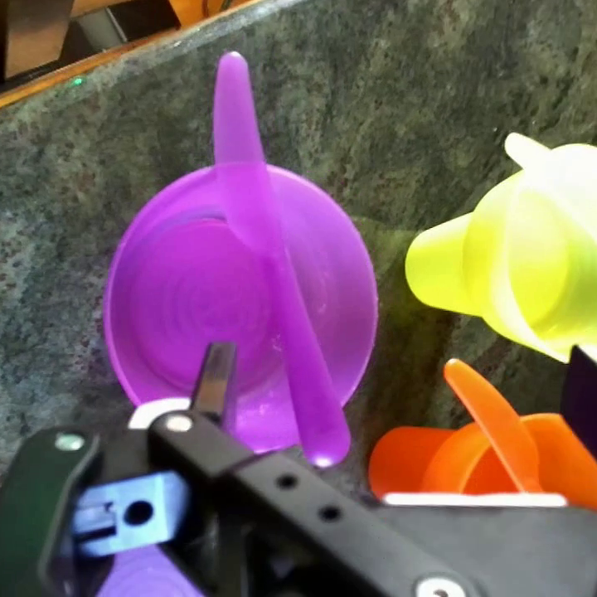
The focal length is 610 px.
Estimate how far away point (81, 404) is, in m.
0.34
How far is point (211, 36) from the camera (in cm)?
37.8
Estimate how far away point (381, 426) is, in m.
0.43
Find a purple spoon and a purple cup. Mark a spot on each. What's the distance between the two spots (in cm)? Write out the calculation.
Purple spoon: pixel (249, 201), depth ≈ 24.0 cm
Purple cup: pixel (186, 297), depth ≈ 27.9 cm
Gap across the image ≈ 4.9 cm
Depth gap = 27.9 - 24.0 = 3.9 cm
Distance = √(gap across the image² + depth gap²) = √(4.9² + 3.9²) = 6.3 cm
